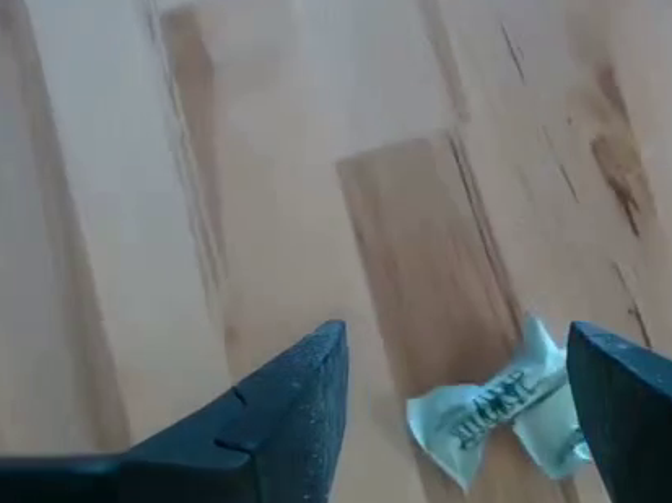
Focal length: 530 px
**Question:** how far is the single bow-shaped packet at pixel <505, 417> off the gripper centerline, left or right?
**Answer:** 1.5 cm right

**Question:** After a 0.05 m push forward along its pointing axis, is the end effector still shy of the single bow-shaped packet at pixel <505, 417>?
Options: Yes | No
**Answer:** No

